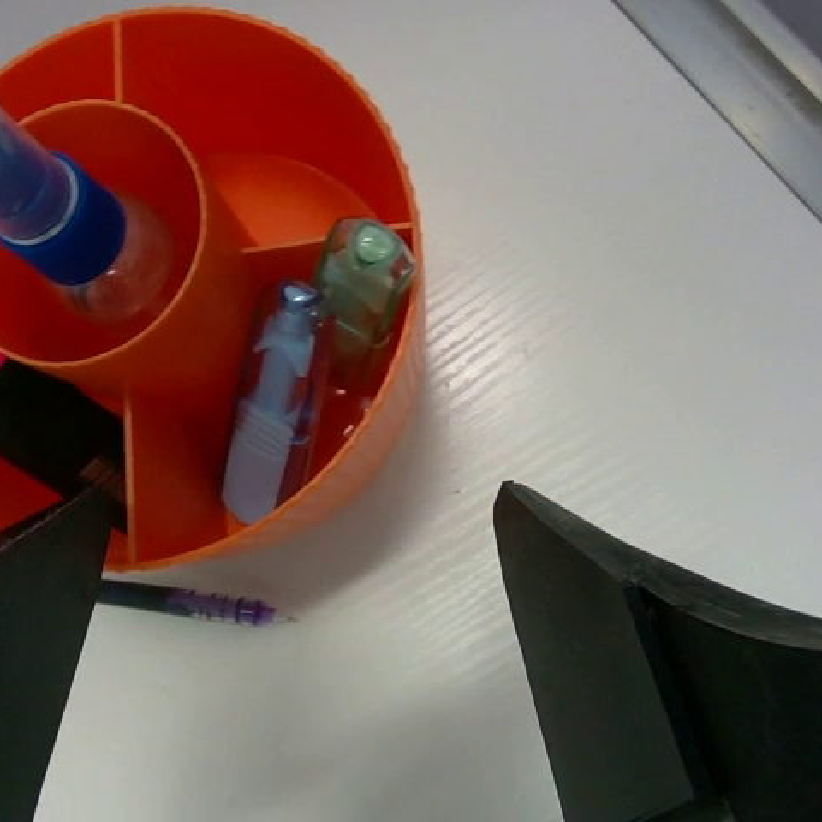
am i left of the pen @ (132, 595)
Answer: no
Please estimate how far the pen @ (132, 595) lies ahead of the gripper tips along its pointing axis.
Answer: 1.1 in
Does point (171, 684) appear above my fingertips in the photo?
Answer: no
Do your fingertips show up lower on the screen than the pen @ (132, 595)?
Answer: no
